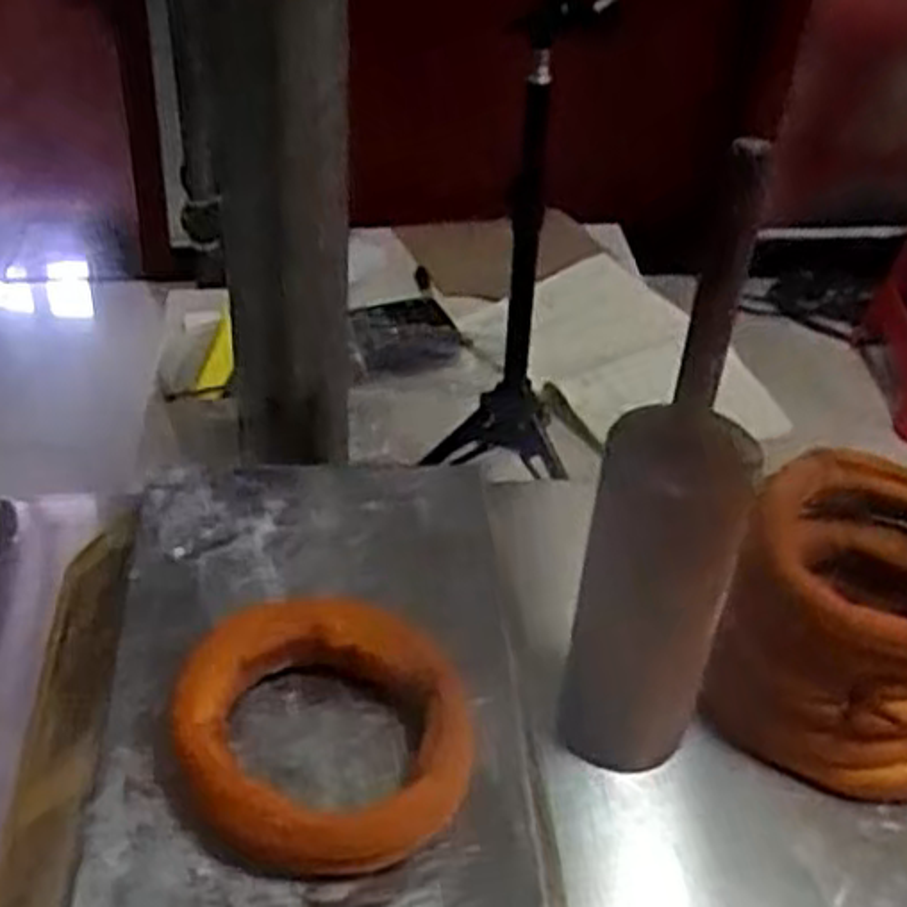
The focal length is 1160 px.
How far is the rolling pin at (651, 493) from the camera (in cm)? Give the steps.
Edge pixels: (762, 140), (603, 768)
True size ≈ 36.6 cm
Size in pixels = √((762 - 603)² + (768 - 140)²) = 648 px
Depth = focal length × true size / size in pixels = 1160 × 36.6 / 648 = 65.5 cm
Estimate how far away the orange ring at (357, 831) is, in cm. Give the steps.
Edge pixels: (169, 736), (474, 736)
True size ≈ 15.7 cm
Size in pixels = 474 - 169 = 305 px
Depth = focal length × true size / size in pixels = 1160 × 15.7 / 305 = 59.7 cm
